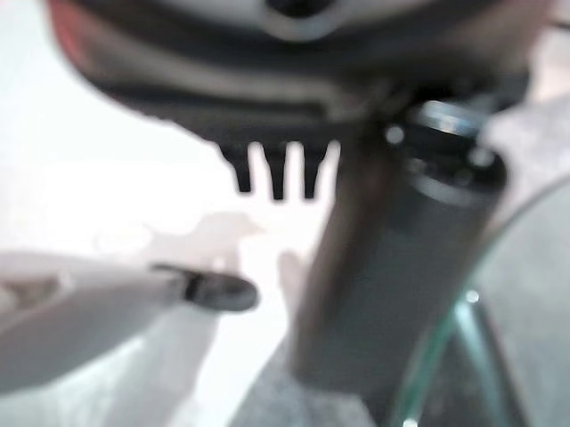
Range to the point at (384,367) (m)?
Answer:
0.072 m
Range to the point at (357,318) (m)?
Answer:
0.066 m
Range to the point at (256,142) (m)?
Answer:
0.077 m
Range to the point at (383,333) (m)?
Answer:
0.065 m
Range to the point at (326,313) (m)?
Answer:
0.073 m
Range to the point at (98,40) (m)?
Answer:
0.041 m
